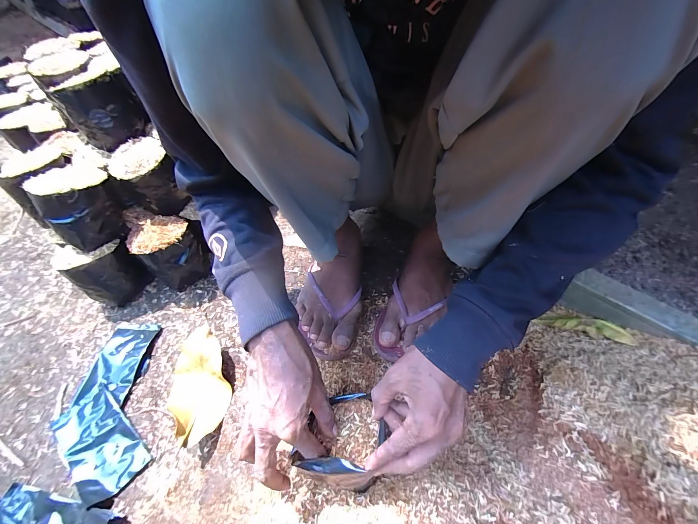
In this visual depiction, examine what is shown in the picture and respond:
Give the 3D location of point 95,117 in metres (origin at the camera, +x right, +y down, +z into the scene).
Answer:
(-0.407, -0.231, 0.479)

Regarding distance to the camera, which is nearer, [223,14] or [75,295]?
[223,14]

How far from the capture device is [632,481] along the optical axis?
9.93 inches

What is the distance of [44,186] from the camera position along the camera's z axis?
16.65 inches

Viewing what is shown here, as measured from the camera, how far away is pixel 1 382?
461 millimetres

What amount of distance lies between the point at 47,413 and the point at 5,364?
0.461ft

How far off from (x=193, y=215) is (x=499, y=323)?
1.718 feet

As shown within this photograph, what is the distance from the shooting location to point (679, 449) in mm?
260

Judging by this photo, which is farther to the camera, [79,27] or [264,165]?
[79,27]

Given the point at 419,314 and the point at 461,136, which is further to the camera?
the point at 419,314

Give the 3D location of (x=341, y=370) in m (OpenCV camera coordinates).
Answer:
(-0.012, 0.166, 0.457)

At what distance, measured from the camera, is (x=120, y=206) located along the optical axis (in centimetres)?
50.0

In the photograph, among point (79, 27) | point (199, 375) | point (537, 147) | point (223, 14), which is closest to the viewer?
point (223, 14)

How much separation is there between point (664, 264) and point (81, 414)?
98.0cm

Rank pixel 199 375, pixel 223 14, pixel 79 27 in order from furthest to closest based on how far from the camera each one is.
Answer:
pixel 79 27, pixel 199 375, pixel 223 14

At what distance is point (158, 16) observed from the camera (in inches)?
6.63

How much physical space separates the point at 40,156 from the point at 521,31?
696 mm

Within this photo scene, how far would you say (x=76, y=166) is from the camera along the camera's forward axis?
18.84 inches

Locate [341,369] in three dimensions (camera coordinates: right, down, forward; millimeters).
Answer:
(-12, 165, 458)

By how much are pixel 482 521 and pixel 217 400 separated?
0.352m

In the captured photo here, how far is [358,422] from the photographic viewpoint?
334 millimetres

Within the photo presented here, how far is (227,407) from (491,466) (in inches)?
13.85

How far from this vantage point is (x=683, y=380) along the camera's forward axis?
1.106 ft
